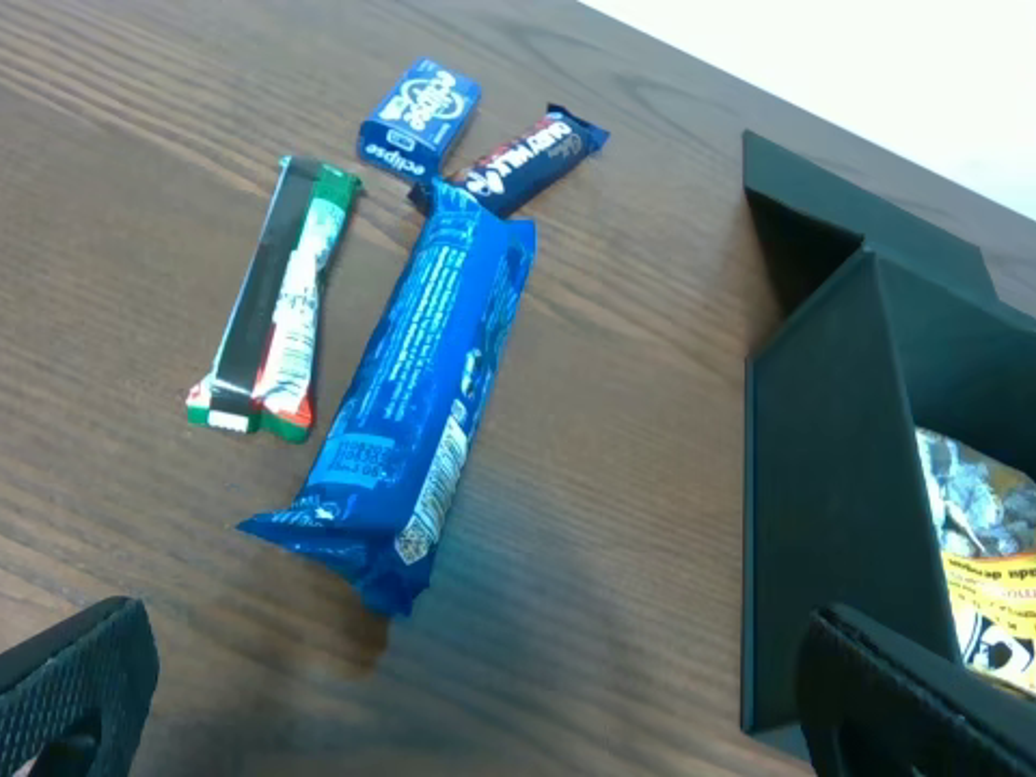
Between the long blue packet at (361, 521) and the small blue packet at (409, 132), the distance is 206 millimeters.
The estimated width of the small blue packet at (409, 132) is 39 millimeters.
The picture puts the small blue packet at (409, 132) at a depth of 323 millimeters.
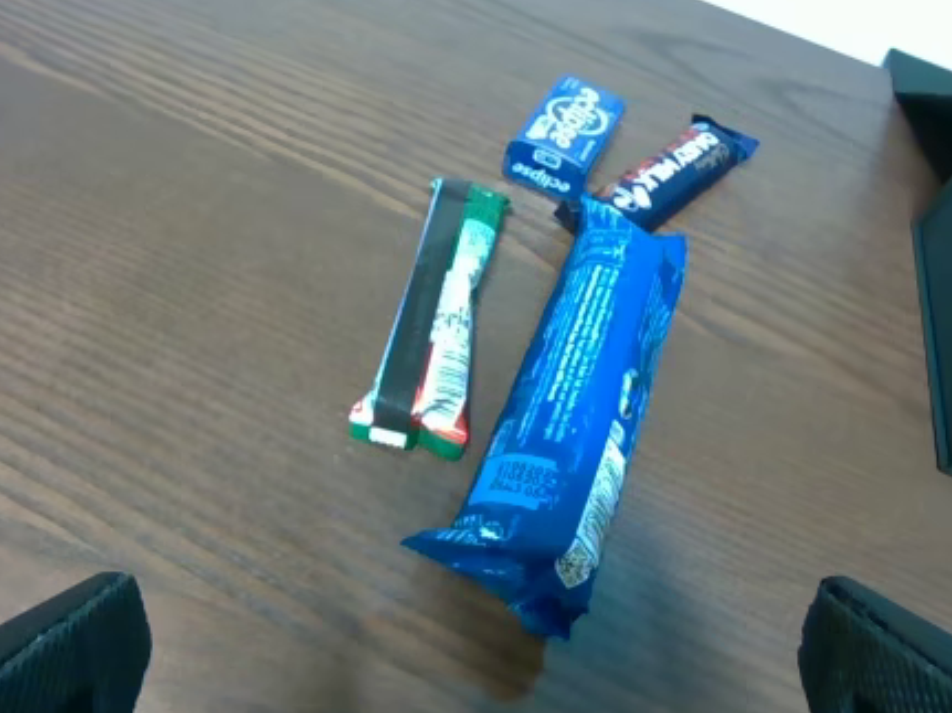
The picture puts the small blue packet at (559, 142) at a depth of 338 millimeters.
